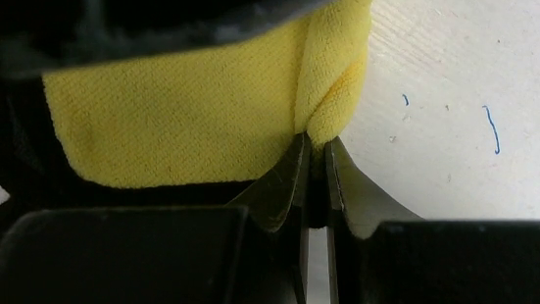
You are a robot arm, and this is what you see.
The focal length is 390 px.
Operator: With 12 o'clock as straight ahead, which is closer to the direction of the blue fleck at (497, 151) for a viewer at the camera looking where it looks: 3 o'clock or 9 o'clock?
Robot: 3 o'clock.
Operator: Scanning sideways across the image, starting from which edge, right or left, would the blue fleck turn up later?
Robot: Left.
